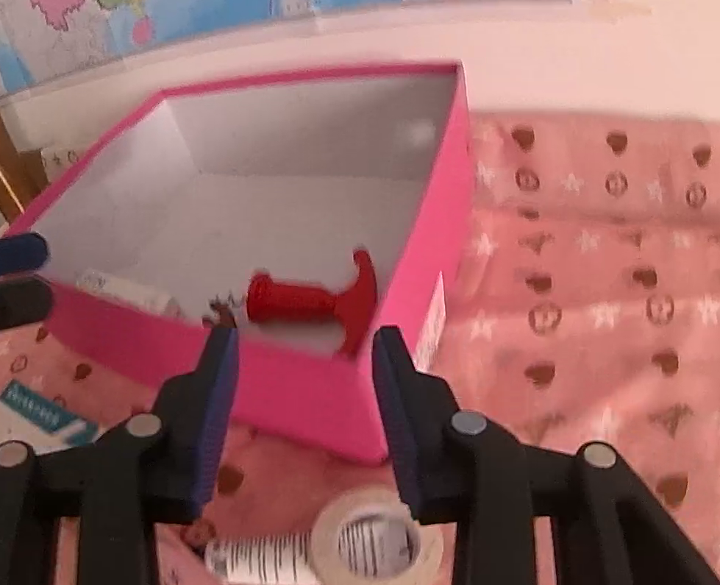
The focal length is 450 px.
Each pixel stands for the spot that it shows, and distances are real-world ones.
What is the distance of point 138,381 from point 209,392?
23.3 centimetres

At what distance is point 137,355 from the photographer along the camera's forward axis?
23.0cm

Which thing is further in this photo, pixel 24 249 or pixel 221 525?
pixel 221 525

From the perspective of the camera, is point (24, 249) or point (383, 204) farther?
point (383, 204)

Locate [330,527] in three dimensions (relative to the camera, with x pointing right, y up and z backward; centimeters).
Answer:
(-1.0, -10.6, -18.4)

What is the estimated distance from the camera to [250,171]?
425 millimetres

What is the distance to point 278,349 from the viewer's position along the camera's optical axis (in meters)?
0.154

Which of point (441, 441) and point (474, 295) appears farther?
point (474, 295)

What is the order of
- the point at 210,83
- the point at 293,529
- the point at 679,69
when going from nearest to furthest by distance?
the point at 293,529 < the point at 679,69 < the point at 210,83

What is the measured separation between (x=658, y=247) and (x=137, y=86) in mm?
532

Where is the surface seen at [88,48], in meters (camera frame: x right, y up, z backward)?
(-0.312, 0.277, -0.400)

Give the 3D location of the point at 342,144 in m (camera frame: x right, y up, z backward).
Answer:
(-0.014, 0.124, -0.369)

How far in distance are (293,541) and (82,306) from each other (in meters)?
0.159

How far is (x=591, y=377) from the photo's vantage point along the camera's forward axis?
230mm

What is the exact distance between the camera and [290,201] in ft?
1.274

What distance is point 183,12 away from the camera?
1.134 feet

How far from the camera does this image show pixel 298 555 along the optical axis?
0.594 ft

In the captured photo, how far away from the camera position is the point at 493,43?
304mm

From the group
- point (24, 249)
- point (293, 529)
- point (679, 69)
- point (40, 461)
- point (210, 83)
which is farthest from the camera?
point (210, 83)

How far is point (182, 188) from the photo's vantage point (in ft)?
1.415

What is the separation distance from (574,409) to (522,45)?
0.854 ft

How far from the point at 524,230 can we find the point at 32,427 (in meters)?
0.381
